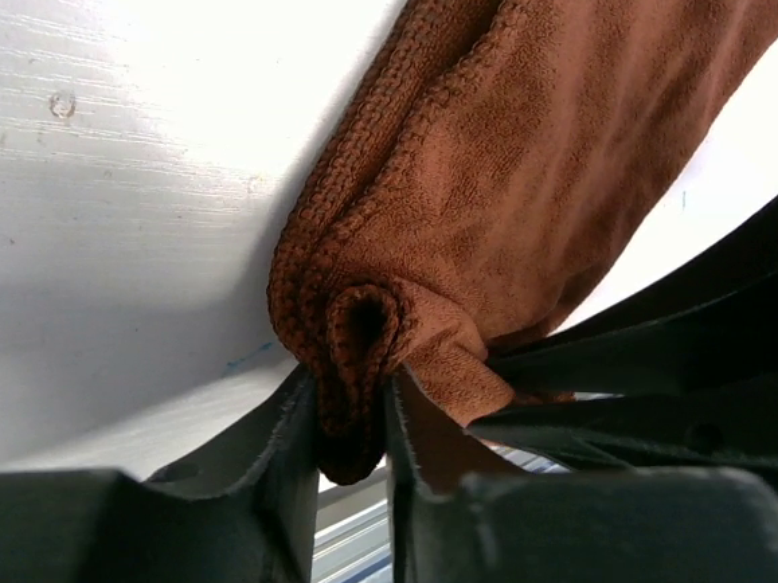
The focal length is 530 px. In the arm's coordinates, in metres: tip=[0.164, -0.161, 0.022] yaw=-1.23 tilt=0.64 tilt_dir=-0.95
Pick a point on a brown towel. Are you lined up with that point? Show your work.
Brown towel: pixel (544, 85)
Spot straight below the gripper: (328, 326)
Error right in the picture ≈ 0.062 m
Error up in the picture ≈ 0.064 m
Picture right, in the arm's axes = (cos(yaw), sin(yaw)) = (cos(-1.23), sin(-1.23)) = (0.334, -0.942)
Picture up, in the arm's axes = (-sin(yaw), cos(yaw)) = (0.942, 0.334)
Move = error right · picture right + error up · picture up = 0.062 · (0.334, -0.942) + 0.064 · (0.942, 0.334) = (0.081, -0.037) m
Goal = tip + move = (0.164, -0.161) + (0.081, -0.037) = (0.245, -0.198) m
Distance to move = √(0.081² + (-0.037)²) = 0.089 m
Lined up (within 0.02 m)? 0.089 ≥ 0.02, so no
